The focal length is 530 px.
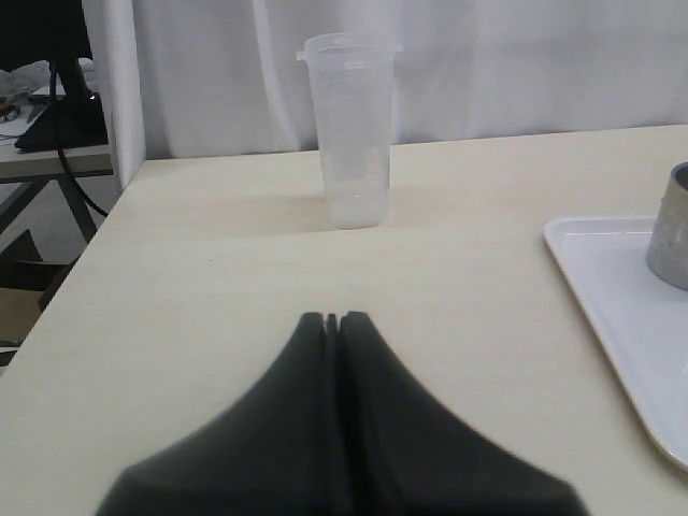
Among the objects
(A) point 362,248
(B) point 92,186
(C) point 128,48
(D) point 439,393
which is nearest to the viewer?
(D) point 439,393

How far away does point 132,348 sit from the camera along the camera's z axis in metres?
0.394

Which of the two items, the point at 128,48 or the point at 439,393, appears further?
the point at 128,48

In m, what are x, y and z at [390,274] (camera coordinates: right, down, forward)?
(0.041, 0.035, 0.451)

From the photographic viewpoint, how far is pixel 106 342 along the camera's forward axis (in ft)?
1.318

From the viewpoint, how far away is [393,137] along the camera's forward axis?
2.264ft

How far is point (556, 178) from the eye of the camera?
57.9 cm

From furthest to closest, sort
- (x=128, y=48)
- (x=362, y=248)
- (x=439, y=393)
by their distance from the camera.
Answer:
(x=128, y=48) → (x=362, y=248) → (x=439, y=393)

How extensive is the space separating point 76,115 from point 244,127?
0.942 feet

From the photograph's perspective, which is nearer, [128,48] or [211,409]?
[211,409]

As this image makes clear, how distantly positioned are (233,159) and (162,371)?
1.192 feet

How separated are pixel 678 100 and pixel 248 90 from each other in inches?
21.17

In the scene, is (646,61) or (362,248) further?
(646,61)

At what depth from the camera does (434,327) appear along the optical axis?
1.286ft

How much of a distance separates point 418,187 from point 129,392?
14.12 inches

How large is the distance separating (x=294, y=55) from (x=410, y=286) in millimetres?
336

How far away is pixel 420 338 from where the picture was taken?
1.257ft

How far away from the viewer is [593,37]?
2.059ft

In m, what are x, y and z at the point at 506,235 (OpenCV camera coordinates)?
(0.152, 0.002, 0.491)

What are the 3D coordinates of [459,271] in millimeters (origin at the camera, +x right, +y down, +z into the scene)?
(99, 32, 449)

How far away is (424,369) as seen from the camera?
0.358 m

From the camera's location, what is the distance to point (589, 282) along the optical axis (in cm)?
42.4

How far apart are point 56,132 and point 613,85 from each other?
29.40 inches
